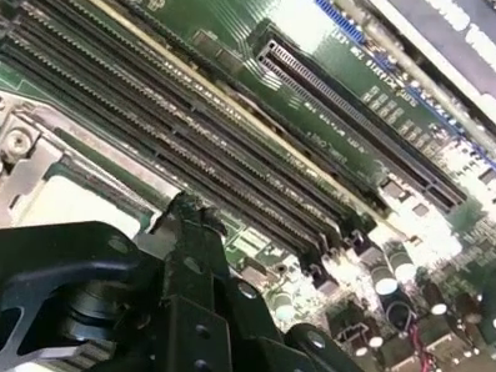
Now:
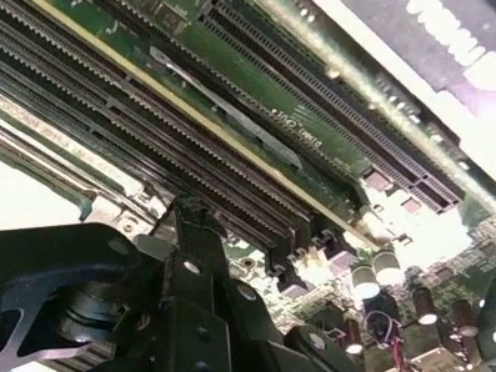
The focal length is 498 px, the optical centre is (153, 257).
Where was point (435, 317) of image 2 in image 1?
[445, 307]
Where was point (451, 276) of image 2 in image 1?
[454, 271]
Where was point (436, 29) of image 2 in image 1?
[483, 52]
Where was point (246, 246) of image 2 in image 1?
[281, 253]
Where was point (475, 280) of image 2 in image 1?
[474, 274]
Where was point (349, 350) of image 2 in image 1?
[371, 343]
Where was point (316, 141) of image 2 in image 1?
[343, 158]
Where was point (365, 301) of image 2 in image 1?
[384, 297]
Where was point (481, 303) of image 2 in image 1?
[479, 297]
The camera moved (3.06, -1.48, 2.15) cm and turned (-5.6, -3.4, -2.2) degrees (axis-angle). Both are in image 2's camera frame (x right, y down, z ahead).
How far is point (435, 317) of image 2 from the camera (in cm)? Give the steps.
Same point in image 1: (445, 307)
Lens distortion: small
Corrected for the turn = (445, 307) rotated by (5.6, 3.4, 2.2) degrees = (483, 271)
Shift in x = 483 - 435 = 48 px
Pixels from centre = 483 - 153 = 330 px
Depth = (focal length * move right - pixels from centre * move ahead) / shift = (498 * 3.06 - 330 * 2.15) / 48 = (1523.88 - 709.5) / 48 = 814.38 / 48 = 17.0 cm
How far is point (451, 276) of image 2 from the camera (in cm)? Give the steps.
Same point in image 1: (454, 271)
Lens distortion: small
Corrected for the turn = (454, 271) rotated by (5.6, 3.4, 2.2) degrees = (496, 234)
Shift in x = 496 - 451 = 45 px
Pixels from centre = 496 - 153 = 343 px
Depth = (focal length * move right - pixels from centre * move ahead) / shift = (498 * 3.06 - 343 * 2.15) / 45 = (1523.88 - 737.45) / 45 = 786.43 / 45 = 17.5 cm
